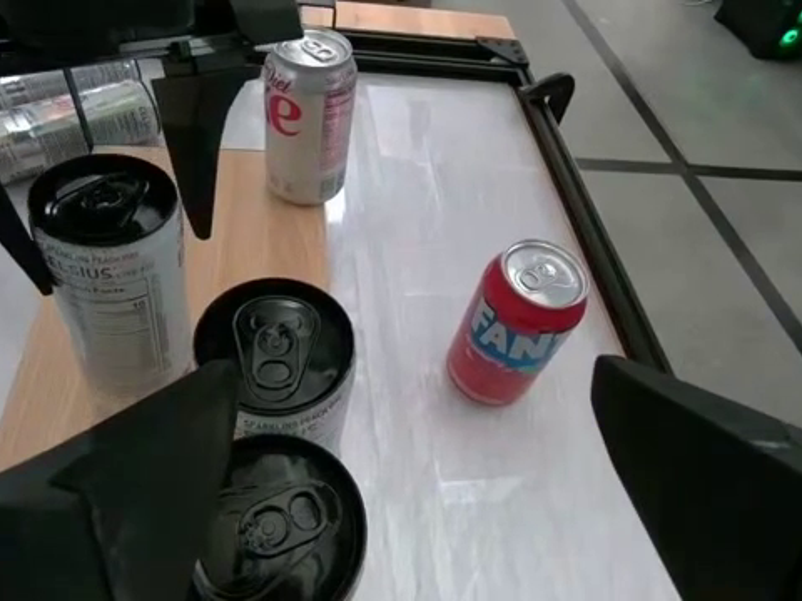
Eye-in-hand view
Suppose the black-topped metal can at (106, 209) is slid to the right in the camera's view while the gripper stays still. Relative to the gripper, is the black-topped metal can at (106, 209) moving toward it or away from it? toward it
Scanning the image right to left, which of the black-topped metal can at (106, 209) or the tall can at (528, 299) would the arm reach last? the black-topped metal can
